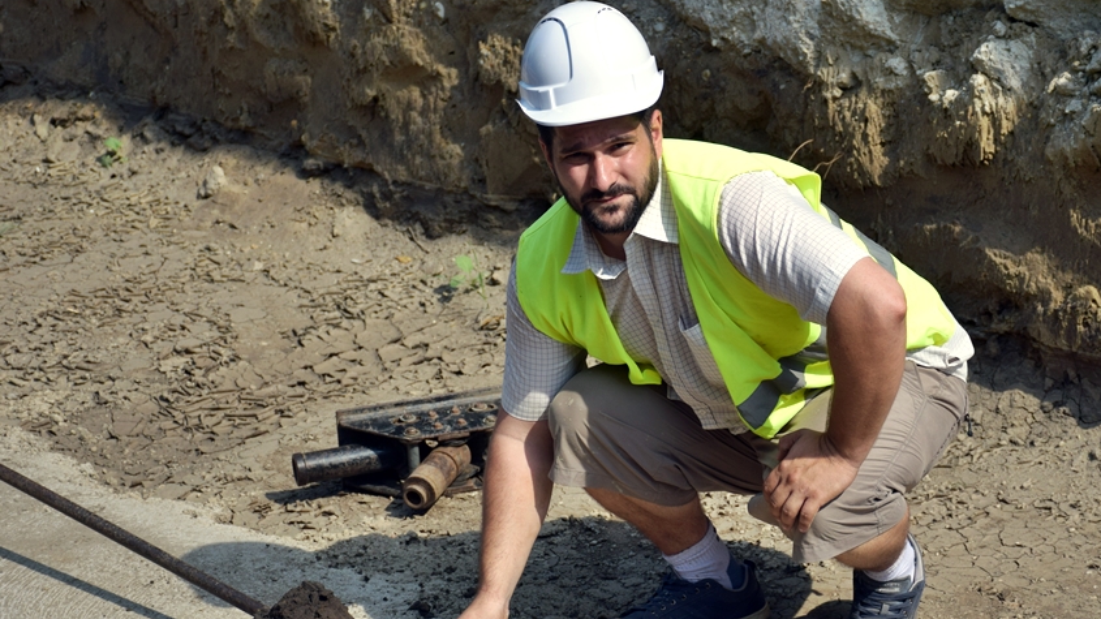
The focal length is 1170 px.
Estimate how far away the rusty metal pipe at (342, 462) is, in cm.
409.0
